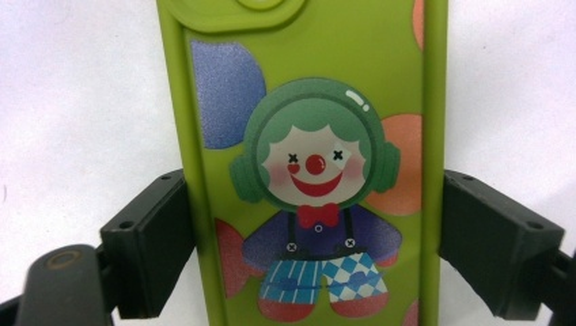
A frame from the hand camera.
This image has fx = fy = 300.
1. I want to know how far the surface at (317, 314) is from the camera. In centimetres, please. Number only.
8.9
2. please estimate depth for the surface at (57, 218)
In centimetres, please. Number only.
10.3
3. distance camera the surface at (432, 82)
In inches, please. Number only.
3.0
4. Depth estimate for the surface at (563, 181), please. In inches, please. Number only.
4.0
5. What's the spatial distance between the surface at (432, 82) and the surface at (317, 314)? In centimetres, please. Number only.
7.3
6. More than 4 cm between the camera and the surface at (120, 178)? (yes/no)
yes
